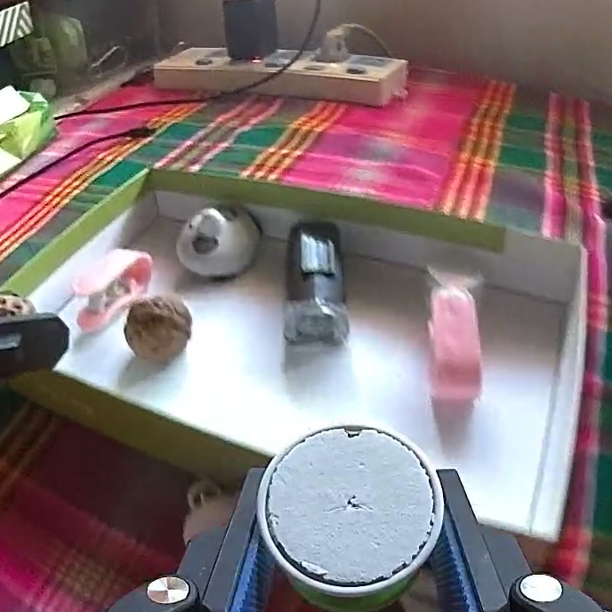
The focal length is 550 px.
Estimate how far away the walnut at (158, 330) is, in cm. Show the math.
Actual size ≈ 2.8 cm
Opposite edges: (158, 296), (158, 361)
Apparent size = 361 - 296 = 65 px
Distance from the camera = focal length × actual size / apparent size = 550 × 2.8 / 65 = 23.7 cm
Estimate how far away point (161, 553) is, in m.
0.171
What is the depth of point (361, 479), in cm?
9.9
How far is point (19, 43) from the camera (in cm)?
50.6
